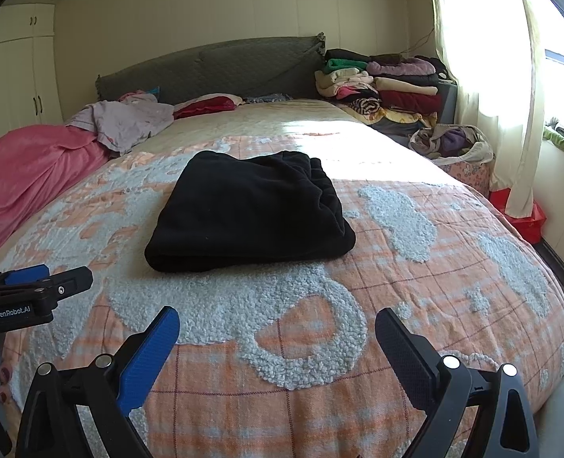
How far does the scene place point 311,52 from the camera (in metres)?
1.681

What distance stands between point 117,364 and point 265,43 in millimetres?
2316

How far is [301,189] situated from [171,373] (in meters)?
0.199

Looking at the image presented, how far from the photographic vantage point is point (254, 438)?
109mm

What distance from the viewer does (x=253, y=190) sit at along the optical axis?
254 mm

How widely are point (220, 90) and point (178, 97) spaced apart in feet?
1.258

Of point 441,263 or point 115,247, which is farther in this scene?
point 115,247

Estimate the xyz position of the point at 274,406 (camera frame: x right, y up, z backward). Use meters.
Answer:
(-0.004, -0.115, -0.127)

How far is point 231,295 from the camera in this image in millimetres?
202

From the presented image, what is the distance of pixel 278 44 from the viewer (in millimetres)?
1658

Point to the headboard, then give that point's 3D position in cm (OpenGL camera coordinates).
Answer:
(215, 69), at (-55.6, 137.4, -170.6)

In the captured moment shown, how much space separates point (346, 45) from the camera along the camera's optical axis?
5.941 feet

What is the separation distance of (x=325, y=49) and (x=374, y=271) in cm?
218.8

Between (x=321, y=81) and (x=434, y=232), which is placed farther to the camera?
(x=321, y=81)

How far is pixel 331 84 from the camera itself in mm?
1508

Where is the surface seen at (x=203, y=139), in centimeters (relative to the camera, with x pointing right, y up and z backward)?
(-26.3, 30.6, -76.0)

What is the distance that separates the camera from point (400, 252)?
23.4 cm

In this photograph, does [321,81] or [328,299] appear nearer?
[328,299]

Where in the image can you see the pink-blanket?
(29, 163)
